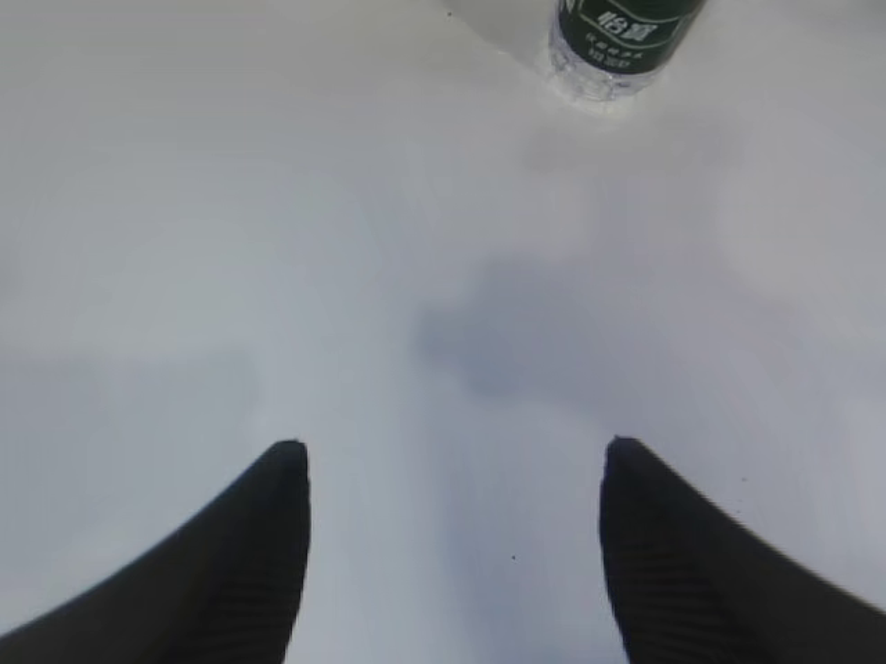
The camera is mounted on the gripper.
Which horizontal and vertical shift centers the end effector on the bottle?

Right: 6.8 cm, up: 7.3 cm.

What's the depth of the bottle in this frame?

Around 29.5 cm.

